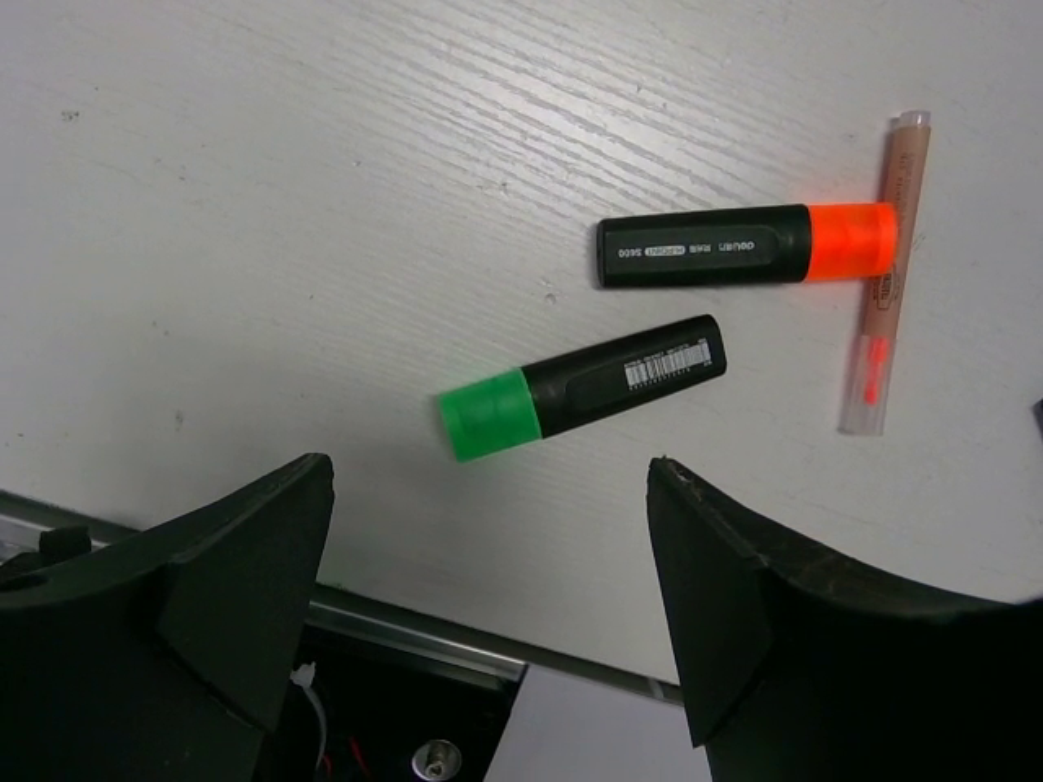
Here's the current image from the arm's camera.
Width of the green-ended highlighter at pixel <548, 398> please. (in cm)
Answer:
Measured across, the green-ended highlighter at pixel <548, 398> comes to 2.5 centimeters.
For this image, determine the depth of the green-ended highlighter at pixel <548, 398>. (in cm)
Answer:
The range from the camera to the green-ended highlighter at pixel <548, 398> is 22.3 centimeters.
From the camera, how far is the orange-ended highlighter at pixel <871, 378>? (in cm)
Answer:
Looking through the camera, the orange-ended highlighter at pixel <871, 378> is about 24.3 centimeters away.
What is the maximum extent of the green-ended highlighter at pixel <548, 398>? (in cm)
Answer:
Measured along its longest side, the green-ended highlighter at pixel <548, 398> is about 10.3 centimeters.
